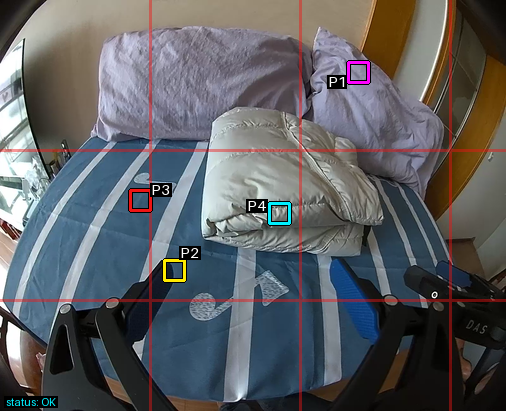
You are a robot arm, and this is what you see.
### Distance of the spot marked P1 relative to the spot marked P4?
Approximately 47.2 cm

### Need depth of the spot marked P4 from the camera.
Approximately 23.5 cm

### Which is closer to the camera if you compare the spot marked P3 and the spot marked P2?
The spot marked P2

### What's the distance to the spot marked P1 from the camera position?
Approximately 37.7 cm

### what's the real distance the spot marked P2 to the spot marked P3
Approximately 15.7 cm

